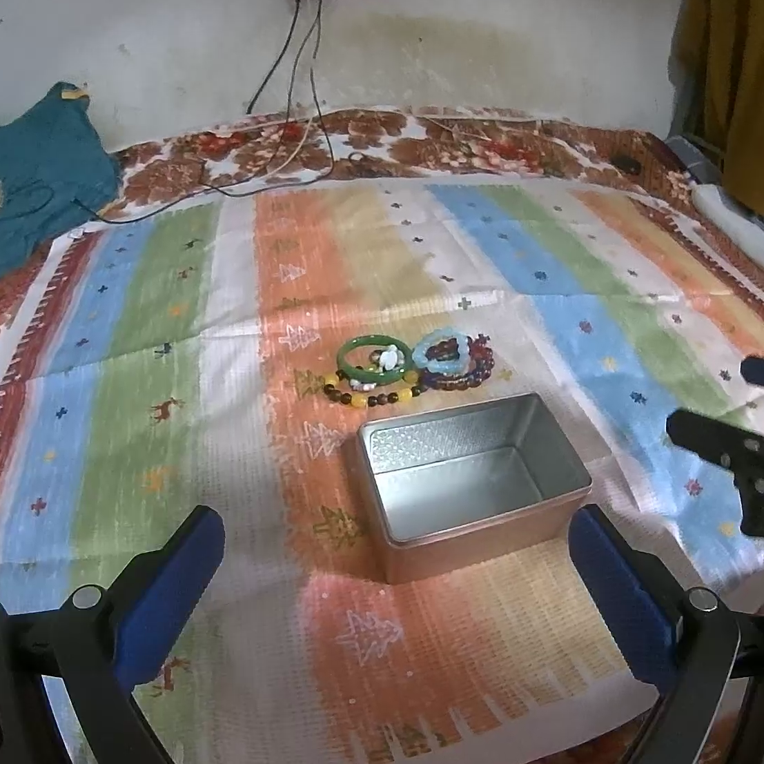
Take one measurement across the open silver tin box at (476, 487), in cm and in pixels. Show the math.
Actual size ~ 10.9 cm
Opposite edges: (456, 408), (495, 557)
Apparent size = sqrt((495 - 456)**2 + (557 - 408)**2) = 154 px
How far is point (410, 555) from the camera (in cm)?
23.6
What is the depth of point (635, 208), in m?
0.82
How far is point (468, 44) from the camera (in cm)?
81.6
